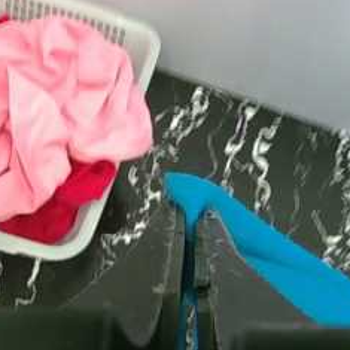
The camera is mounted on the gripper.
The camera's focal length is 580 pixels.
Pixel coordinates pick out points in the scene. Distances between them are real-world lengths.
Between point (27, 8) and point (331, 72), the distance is 41.9 centimetres.
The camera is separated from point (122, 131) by 64.5 centimetres.
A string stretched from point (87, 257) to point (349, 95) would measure 42.8 centimetres.
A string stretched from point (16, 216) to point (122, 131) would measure 14.4 centimetres.
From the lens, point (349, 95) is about 81.6 centimetres away.
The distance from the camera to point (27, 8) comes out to 76.6 centimetres.
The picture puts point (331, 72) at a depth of 78.7 centimetres.
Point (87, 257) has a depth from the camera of 68.4 centimetres.
